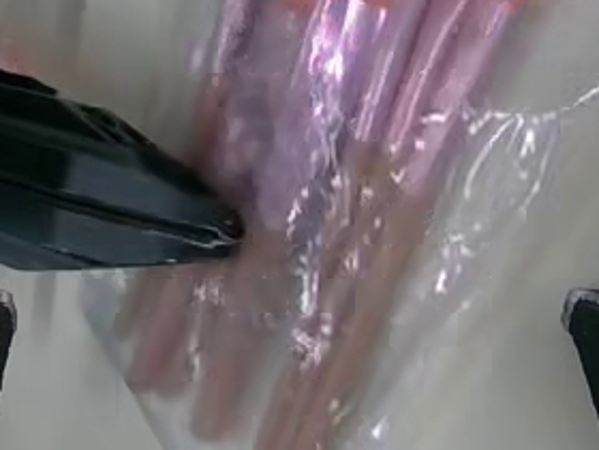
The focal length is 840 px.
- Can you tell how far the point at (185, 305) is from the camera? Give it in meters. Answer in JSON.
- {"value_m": 0.174}
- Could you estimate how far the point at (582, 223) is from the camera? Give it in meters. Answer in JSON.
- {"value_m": 0.109}
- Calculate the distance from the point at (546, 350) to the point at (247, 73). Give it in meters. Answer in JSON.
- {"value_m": 0.075}
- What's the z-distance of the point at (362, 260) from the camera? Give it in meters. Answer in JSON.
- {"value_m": 0.137}
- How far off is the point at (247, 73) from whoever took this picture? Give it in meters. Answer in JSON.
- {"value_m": 0.156}
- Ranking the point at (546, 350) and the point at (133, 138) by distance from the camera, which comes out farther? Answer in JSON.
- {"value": "point at (133, 138)"}
